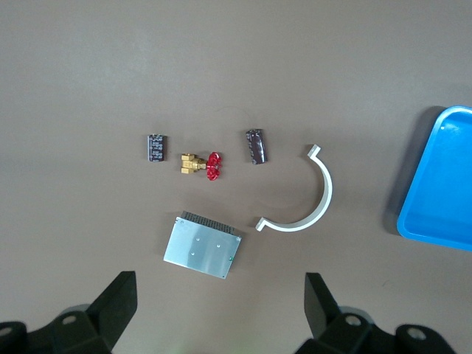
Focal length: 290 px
From fingertips to the dark brown cylindrical electrolytic capacitor seen at (258,151), what's the distance?
About 37.5 cm
Robot, how far up or down in your own frame do you need to shift to line up with the red handwheel?
Up: 5.8 cm
How far does the hand have to reach forward to get level with the white curved plastic strip?
About 39.4 cm
How far must I translate sideways so my jaws align with the red handwheel?
Left: 3.3 cm
left/right distance from the fingertips to the white curved plastic strip
Right: 12.3 cm
In gripper-forward terms, how far away is the red handwheel from the tips?
About 35.1 cm
